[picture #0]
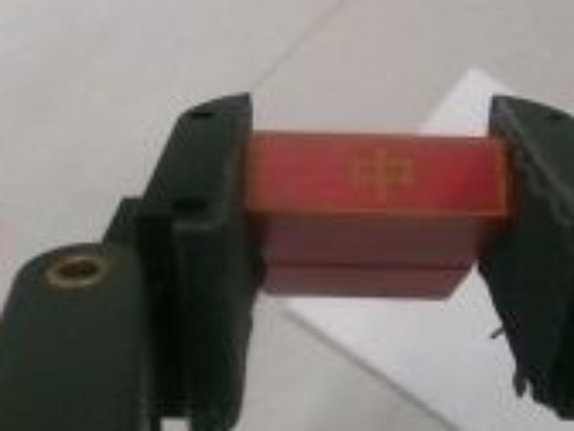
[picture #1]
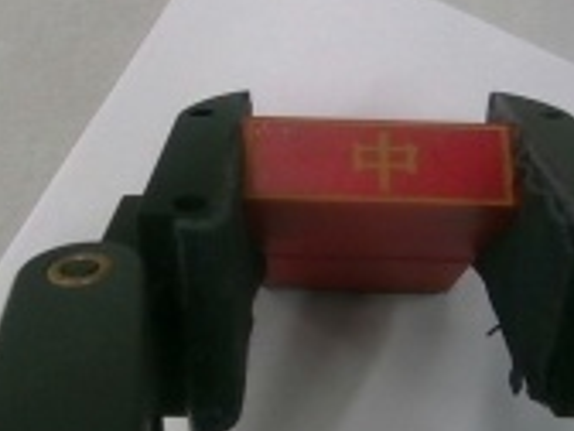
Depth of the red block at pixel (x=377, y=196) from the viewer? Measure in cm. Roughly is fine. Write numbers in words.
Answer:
Eight centimetres
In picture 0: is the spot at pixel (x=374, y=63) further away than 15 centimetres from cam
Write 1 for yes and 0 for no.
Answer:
1
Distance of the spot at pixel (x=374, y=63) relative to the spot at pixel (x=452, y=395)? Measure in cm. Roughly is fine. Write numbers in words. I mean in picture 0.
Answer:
Eleven centimetres
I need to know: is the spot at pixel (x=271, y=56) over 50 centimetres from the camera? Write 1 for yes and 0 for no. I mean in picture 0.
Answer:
0
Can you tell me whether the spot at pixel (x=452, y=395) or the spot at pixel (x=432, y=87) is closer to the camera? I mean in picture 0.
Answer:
The spot at pixel (x=452, y=395)
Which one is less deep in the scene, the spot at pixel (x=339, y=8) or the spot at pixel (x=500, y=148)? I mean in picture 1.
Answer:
The spot at pixel (x=500, y=148)
